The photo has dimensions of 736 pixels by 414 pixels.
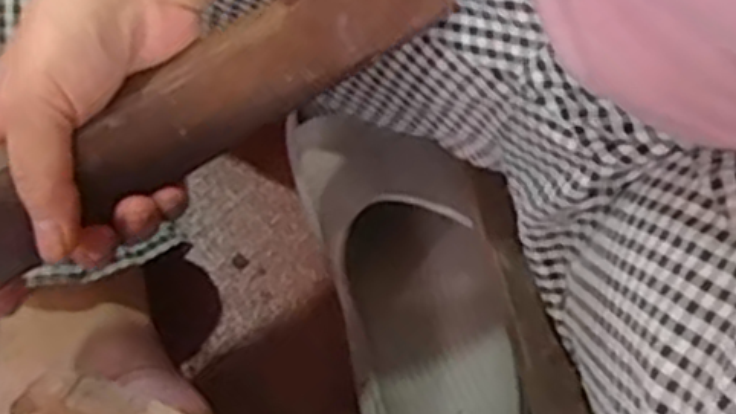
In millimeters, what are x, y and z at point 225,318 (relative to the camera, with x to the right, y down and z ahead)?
(-80, 62, 541)

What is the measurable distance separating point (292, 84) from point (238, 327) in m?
0.202

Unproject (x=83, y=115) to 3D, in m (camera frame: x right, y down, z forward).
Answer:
(-0.101, -0.032, 0.349)

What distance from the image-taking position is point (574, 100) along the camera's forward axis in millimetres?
369

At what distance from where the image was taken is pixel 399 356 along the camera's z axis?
51.2cm

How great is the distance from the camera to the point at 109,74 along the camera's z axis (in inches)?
13.70

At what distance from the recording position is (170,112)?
367 mm

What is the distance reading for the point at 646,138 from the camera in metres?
0.349

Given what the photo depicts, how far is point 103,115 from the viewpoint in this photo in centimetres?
35.8

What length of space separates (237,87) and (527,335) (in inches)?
7.24

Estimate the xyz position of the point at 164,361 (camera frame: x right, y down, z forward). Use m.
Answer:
(-0.101, 0.076, 0.479)

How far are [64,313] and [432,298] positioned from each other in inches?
7.57

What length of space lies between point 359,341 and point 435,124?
0.405ft

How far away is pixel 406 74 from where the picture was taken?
434 mm

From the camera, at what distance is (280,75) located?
1.230 ft

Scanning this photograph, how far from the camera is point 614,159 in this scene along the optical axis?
1.164 ft
